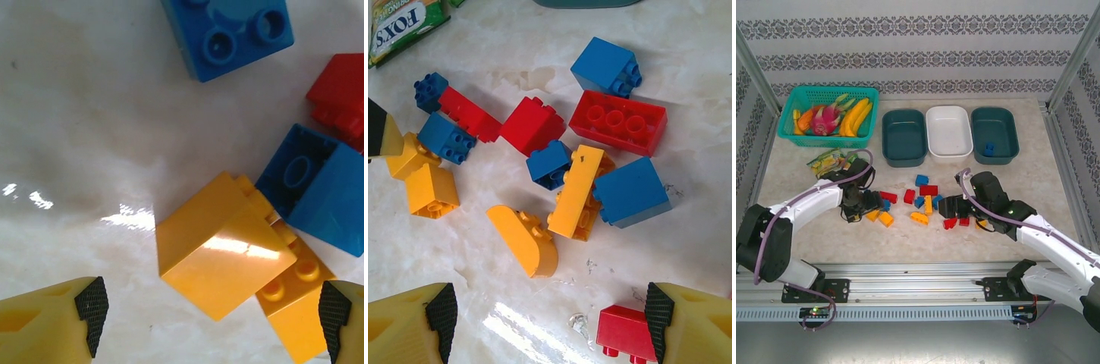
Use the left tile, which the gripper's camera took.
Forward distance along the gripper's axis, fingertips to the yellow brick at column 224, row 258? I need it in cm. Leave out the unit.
1
